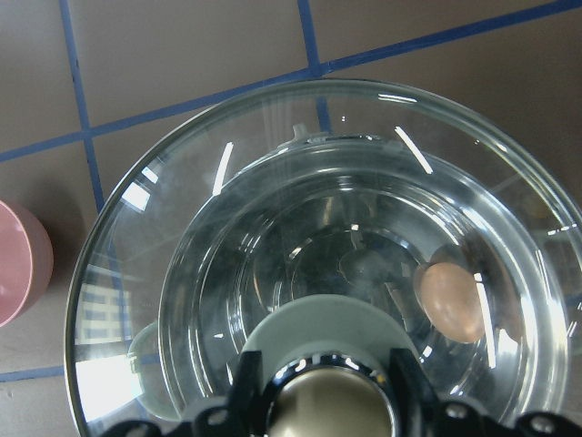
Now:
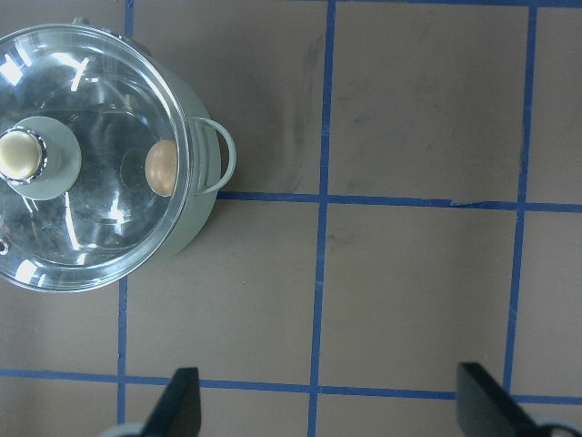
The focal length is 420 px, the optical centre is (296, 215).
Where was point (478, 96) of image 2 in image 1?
out of view
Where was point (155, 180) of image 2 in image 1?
[448, 328]
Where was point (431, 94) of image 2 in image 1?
out of view
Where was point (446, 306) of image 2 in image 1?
out of view
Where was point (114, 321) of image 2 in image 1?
out of view
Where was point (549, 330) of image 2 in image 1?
out of view
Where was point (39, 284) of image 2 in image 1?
out of view
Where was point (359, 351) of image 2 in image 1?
out of view
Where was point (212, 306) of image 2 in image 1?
out of view
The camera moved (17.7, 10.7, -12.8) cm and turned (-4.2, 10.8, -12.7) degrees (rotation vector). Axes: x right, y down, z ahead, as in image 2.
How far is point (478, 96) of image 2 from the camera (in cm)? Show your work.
In image 1: out of view, so can't triangulate
Depth by eye ≈ 49.5 cm
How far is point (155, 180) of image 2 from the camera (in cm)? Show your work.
In image 1: (448, 328)
Lens distortion: small
With the camera's turn undone = (448, 328) rotated by (4.2, -10.8, 12.7) degrees = (339, 312)
Shift in x = 339 - 155 = 184 px
Pixels from centre = 339 - 296 = 43 px
Depth = (focal length * move right - pixels from centre * move ahead) / shift = (420 * 17.7 - 43 * (-12.8)) / 184 = (7434 - (-550.4)) / 184 = 7984.4 / 184 = 43.4 cm
